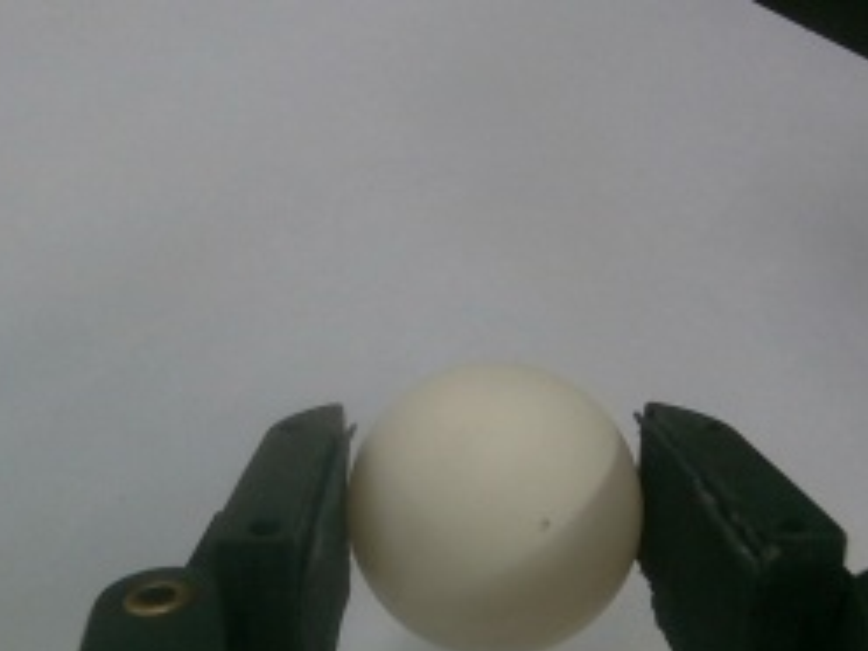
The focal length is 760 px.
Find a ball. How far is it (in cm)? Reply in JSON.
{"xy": [495, 512], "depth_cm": 7.9}
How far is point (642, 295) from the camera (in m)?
0.25
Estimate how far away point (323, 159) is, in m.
0.26
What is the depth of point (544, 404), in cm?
8.9
